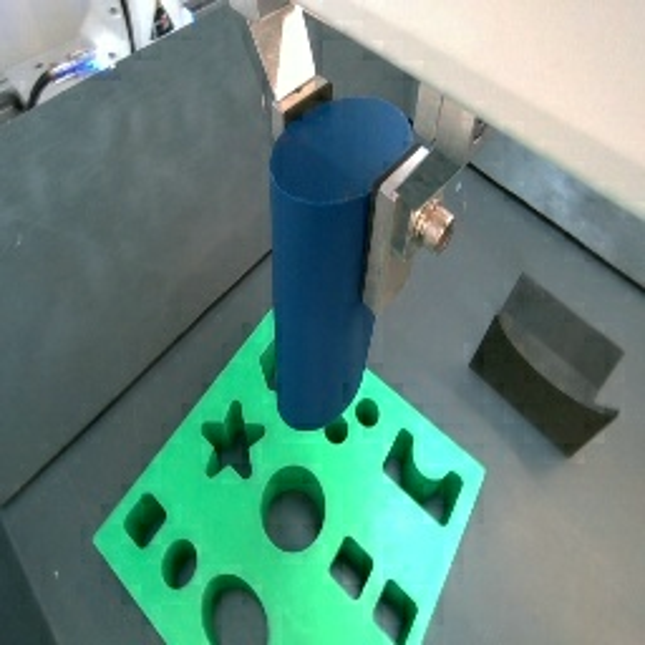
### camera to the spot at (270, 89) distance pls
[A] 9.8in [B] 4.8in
[B] 4.8in

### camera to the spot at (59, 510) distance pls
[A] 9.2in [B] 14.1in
[B] 14.1in

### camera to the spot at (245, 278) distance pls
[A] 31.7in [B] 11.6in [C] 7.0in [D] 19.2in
[D] 19.2in

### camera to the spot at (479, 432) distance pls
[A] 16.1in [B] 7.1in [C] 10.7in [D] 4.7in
[A] 16.1in

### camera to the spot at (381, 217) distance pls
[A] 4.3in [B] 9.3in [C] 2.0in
[A] 4.3in

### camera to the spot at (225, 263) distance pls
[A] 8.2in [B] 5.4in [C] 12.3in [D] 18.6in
[D] 18.6in

